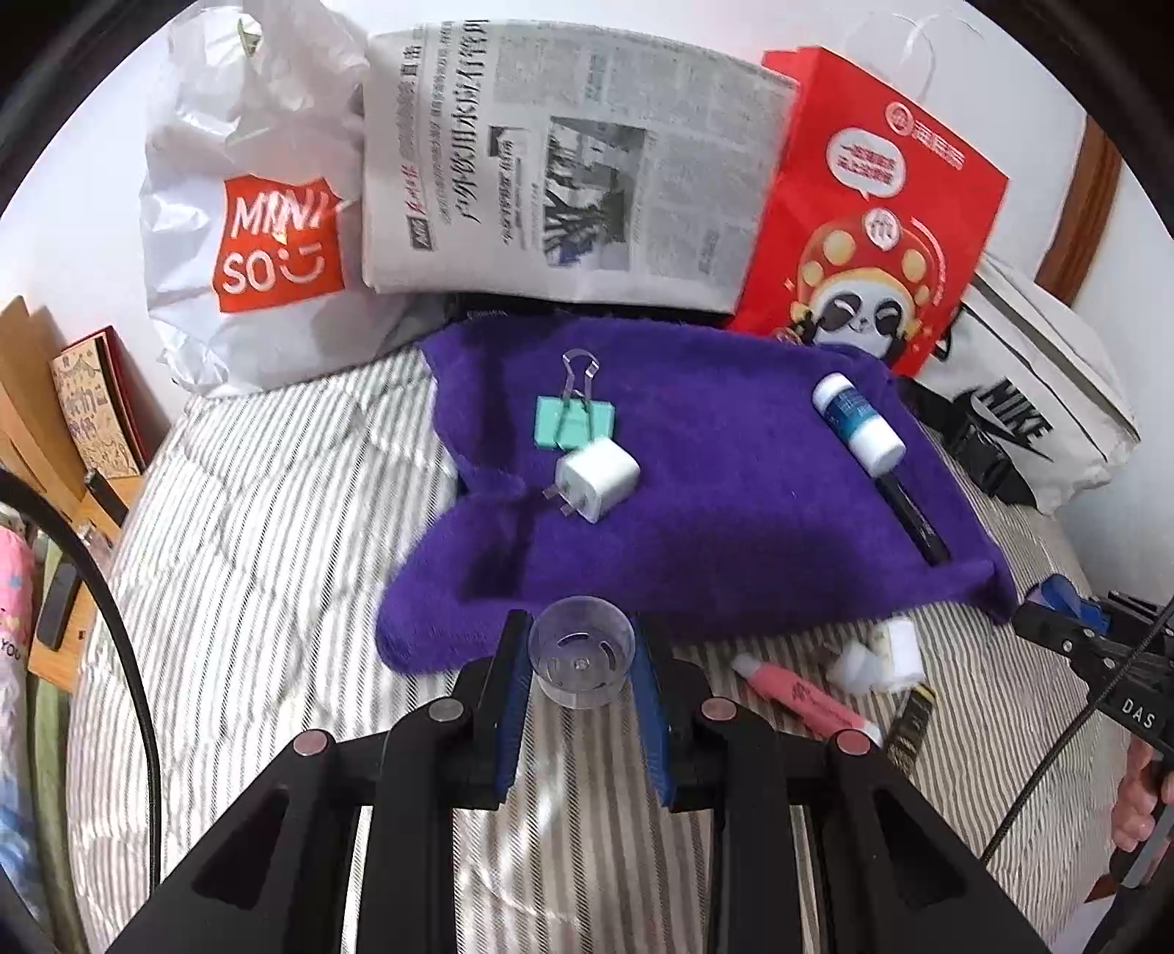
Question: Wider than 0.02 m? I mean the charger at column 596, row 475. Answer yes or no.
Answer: Yes

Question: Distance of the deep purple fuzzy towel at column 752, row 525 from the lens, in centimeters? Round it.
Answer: Depth: 23 cm.

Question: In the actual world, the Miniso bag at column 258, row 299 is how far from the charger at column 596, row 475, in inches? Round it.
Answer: ~9 in

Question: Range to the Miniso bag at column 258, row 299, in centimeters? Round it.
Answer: Looks like 19 cm.

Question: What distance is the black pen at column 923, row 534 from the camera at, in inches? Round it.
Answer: Roughly 9 in.

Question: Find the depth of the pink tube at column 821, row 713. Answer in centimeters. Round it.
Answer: I'd estimate 17 cm.

